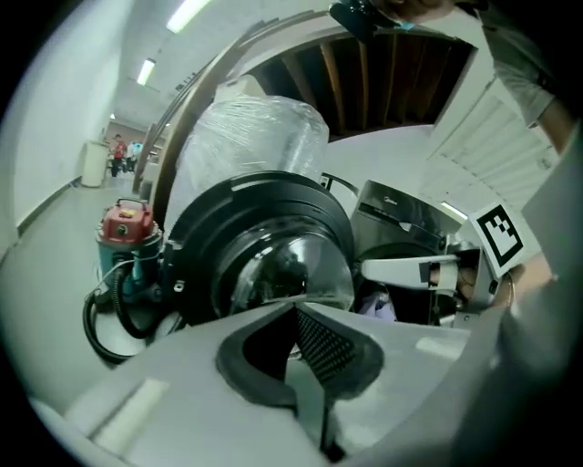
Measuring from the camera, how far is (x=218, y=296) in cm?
21.7

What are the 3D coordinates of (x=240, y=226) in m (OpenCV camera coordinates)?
(-0.084, -0.014, 0.214)

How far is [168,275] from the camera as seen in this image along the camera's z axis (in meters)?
0.181

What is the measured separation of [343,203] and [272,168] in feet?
2.811

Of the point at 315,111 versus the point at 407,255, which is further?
the point at 315,111

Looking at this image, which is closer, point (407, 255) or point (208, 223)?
point (208, 223)

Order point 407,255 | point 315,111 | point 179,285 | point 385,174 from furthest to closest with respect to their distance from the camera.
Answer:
point 385,174 > point 315,111 > point 407,255 > point 179,285

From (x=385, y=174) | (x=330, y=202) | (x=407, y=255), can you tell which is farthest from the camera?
(x=385, y=174)

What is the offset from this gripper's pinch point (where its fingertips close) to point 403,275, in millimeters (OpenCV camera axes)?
(102, -14, 2)

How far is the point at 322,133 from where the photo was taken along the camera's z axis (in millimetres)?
533

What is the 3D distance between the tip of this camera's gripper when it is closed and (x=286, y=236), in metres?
0.119

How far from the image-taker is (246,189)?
204mm

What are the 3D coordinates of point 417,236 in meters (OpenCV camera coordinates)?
(0.411, 0.004, 0.360)

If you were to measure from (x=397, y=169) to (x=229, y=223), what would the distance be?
6.074 ft

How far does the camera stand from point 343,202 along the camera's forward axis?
3.723 feet

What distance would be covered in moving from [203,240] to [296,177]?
197 mm

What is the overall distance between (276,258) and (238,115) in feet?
1.905

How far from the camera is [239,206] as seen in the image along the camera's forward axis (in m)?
0.205

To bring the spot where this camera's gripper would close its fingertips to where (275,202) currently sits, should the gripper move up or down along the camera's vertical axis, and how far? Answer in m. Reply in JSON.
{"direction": "up", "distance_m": 0.110}

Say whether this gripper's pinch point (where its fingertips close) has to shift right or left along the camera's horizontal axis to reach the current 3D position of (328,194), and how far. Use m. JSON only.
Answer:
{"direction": "right", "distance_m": 0.069}

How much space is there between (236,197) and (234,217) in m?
0.032

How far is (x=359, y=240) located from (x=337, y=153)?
1.522 m

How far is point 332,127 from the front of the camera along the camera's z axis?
135.7 cm

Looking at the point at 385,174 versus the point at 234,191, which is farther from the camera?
the point at 385,174

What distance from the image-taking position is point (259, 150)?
425 millimetres

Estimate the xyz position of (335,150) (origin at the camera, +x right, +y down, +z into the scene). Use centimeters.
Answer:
(53.8, -108.1, 152.5)

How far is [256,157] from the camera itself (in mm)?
427
